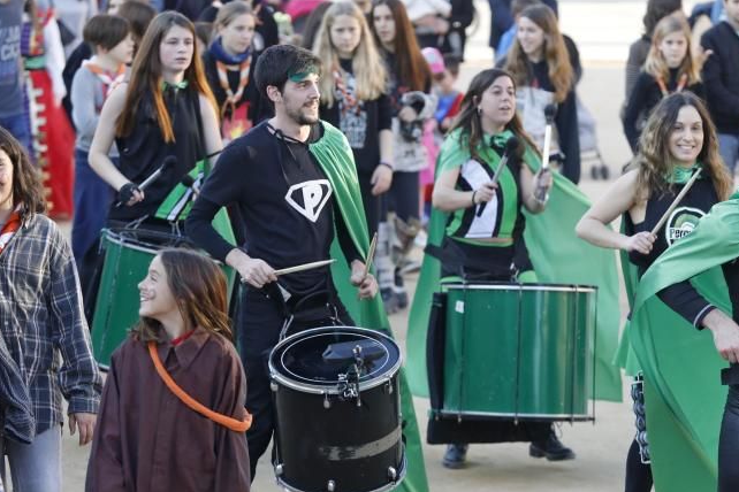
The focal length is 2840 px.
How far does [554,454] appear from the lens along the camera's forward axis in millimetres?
12435

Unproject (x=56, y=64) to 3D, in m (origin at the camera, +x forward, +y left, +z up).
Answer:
(18.40, 2.03, 1.18)

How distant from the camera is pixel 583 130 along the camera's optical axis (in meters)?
20.9

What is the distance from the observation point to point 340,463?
9211mm

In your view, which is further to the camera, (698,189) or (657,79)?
(657,79)

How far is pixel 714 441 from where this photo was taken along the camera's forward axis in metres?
9.51

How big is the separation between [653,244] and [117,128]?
124 inches

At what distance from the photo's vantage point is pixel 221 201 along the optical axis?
998 cm

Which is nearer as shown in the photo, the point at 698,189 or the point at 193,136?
the point at 698,189

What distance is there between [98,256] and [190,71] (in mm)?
917

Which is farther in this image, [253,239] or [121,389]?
[253,239]

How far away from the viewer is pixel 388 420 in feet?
30.5

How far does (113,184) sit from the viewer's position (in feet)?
39.5

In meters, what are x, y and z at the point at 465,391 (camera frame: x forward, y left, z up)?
(11.19, -0.38, -0.57)

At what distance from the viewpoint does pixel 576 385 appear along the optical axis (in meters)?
11.2

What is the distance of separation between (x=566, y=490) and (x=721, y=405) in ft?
7.46

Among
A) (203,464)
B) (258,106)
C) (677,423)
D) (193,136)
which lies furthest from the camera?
(258,106)

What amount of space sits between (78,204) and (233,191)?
4.17 metres

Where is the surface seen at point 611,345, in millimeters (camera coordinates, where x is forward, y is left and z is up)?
(12725, -1087, -447)

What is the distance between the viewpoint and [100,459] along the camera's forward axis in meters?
8.06

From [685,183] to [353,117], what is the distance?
418cm

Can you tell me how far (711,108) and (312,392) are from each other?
7.82 meters

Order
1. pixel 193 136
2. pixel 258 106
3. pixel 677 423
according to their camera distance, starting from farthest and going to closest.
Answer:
1. pixel 258 106
2. pixel 193 136
3. pixel 677 423
